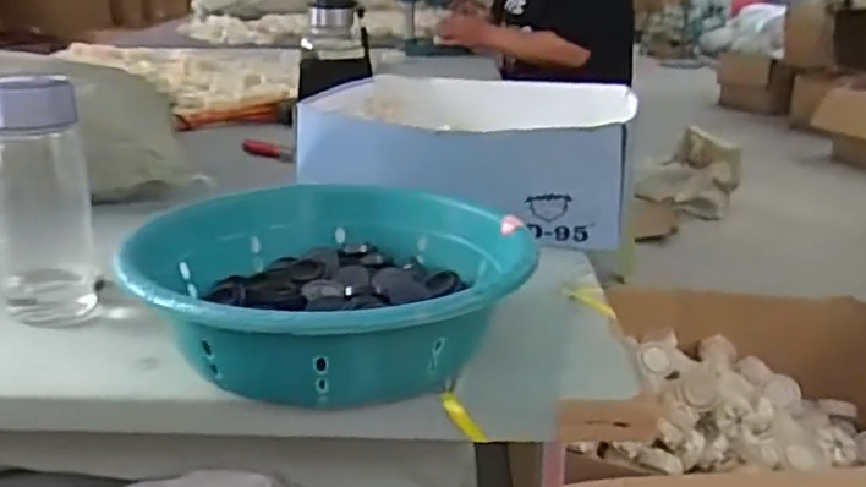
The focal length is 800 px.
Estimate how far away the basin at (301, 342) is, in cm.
53.7
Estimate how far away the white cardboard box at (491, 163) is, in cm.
87.1
